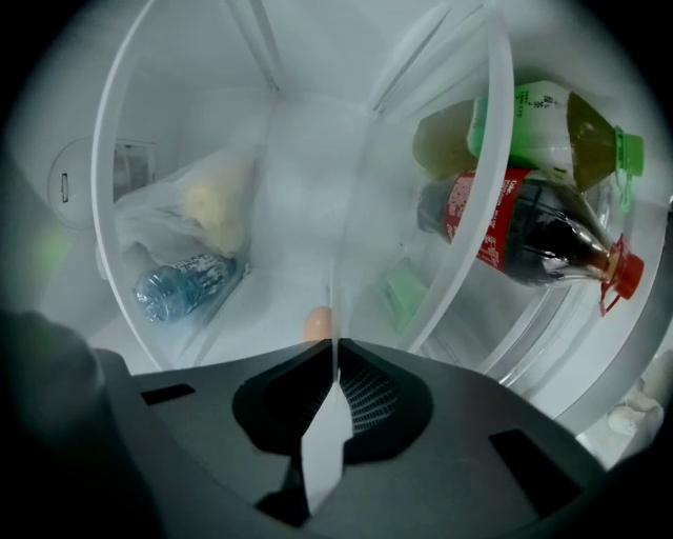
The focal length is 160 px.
- For this photo, is the egg @ (x=318, y=322) or the surface at (x=267, y=319) closer to the camera?
- The egg @ (x=318, y=322).
- How far back from the lens is the plastic bag @ (x=211, y=206)?
- About 181 millimeters.
- Check whether the distance from the camera to the surface at (x=431, y=155) exceeds 80 millimeters.
- Yes.
- What is the distance between the egg @ (x=318, y=322) and the plastic bag @ (x=211, y=206), measured point to point?
- About 211 millimeters.
